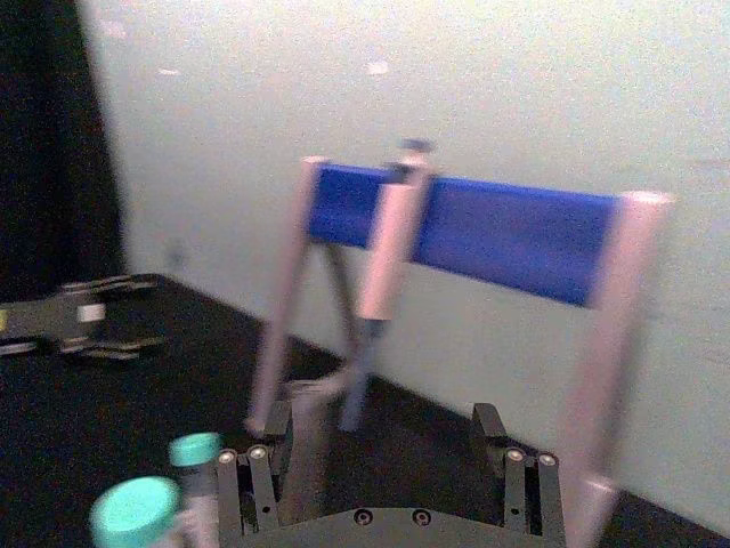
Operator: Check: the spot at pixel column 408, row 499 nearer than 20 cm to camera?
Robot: no
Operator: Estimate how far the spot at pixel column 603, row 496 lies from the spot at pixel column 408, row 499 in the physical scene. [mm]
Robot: 160 mm
